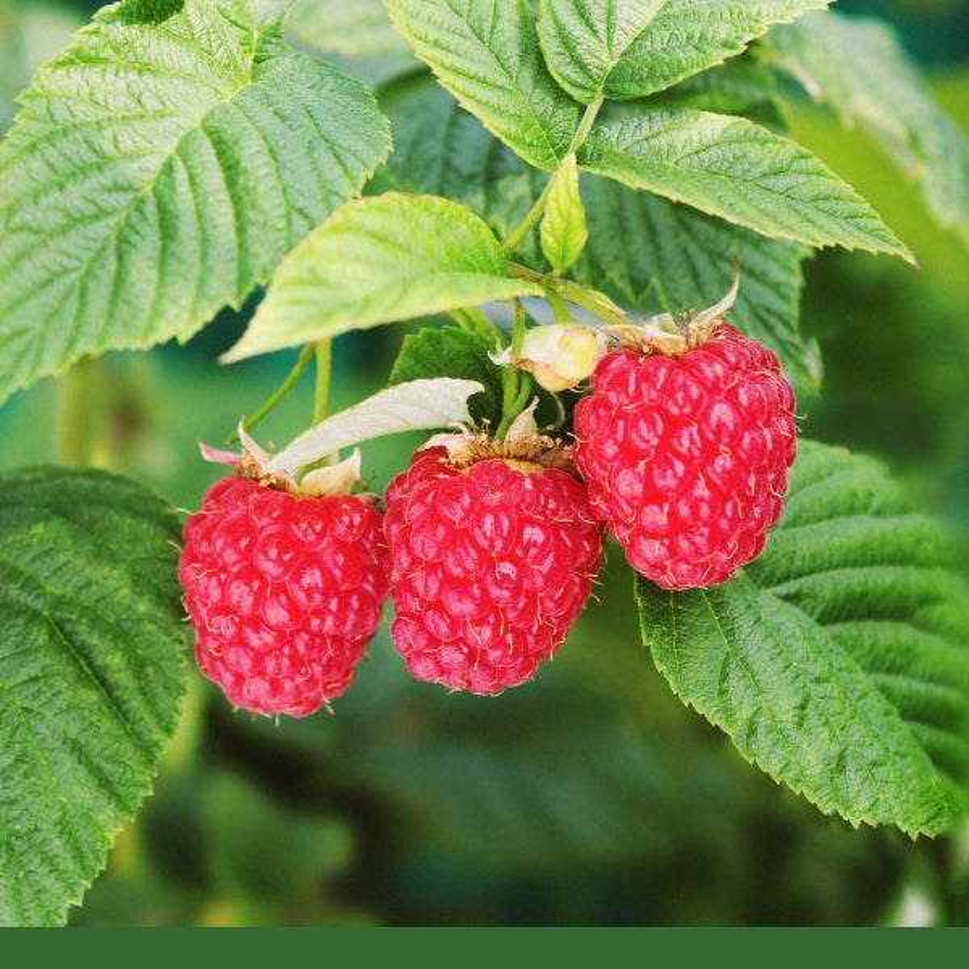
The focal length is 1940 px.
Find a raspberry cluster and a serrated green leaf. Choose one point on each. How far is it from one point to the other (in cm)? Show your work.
Raspberry cluster: pixel (494, 528), depth ≈ 17.7 cm
Serrated green leaf: pixel (737, 176), depth ≈ 17.3 cm
Offset in the image plane ≈ 3.8 cm
Depth offset = 17.7 - 17.3 = 0.4 cm
Straight-line distance = √(offset in the image plane² + depth offset²) = √(3.8² + 0.4²) = 3.8 cm
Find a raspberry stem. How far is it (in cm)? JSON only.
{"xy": [514, 377], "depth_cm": 17.7}
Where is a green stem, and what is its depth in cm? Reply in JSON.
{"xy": [551, 181], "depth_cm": 17.2}
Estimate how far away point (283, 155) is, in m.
0.17
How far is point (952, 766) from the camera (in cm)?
20.1
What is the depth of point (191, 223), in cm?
16.4
